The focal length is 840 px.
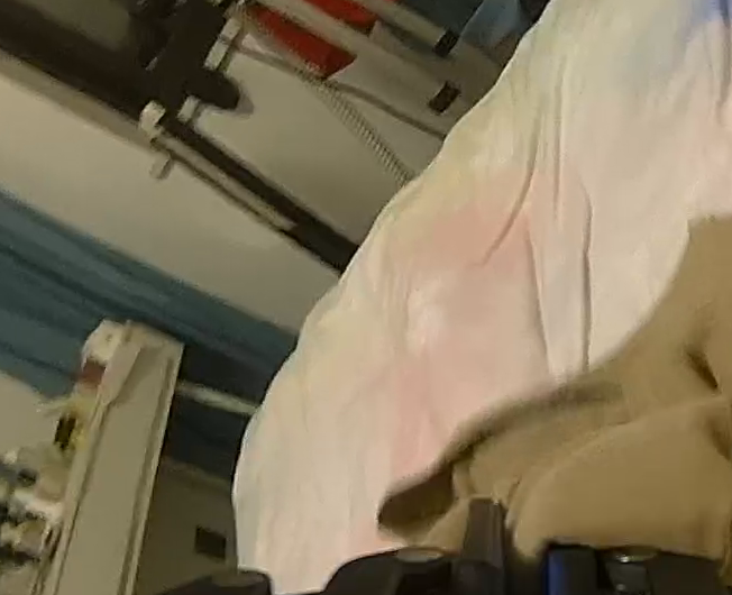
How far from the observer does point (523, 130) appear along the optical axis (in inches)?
24.68

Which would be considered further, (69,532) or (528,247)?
(69,532)

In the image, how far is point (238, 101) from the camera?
1.89 m

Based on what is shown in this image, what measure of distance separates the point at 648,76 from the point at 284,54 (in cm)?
91.8

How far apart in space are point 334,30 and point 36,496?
1.24m

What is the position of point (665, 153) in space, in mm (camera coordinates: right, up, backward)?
(175, 87, -467)

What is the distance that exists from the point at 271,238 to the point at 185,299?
279mm

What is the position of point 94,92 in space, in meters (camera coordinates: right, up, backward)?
(-0.696, 0.511, -1.986)

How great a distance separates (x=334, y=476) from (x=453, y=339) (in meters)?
0.19

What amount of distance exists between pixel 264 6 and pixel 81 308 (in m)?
1.14

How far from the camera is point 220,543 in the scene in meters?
2.27

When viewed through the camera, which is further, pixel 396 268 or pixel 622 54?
pixel 396 268

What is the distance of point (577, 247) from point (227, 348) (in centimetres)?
179.3

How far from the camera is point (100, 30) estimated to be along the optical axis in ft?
6.28

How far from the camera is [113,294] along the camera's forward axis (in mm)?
2104

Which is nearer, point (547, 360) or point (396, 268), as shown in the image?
point (547, 360)

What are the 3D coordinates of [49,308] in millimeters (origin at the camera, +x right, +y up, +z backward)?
(-839, -22, -2090)

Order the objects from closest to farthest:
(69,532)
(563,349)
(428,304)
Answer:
(563,349) < (428,304) < (69,532)

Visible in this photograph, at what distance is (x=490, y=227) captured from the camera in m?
0.62

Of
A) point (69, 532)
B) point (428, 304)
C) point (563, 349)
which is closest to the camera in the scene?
point (563, 349)

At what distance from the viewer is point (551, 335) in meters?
0.49

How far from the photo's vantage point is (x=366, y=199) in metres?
2.04

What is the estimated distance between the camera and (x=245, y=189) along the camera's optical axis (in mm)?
1415
